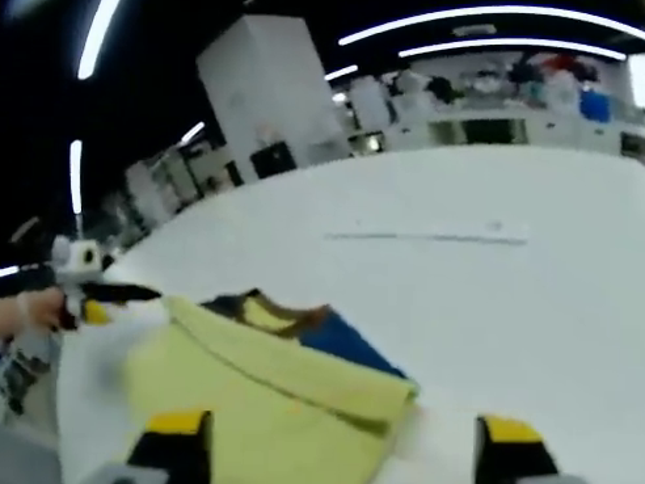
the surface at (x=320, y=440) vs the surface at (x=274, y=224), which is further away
The surface at (x=274, y=224).

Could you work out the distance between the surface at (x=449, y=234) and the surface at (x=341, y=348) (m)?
0.211 meters.

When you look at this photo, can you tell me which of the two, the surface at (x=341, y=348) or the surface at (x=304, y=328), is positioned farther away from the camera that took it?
The surface at (x=304, y=328).

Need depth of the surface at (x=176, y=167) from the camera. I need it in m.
5.535 meters.

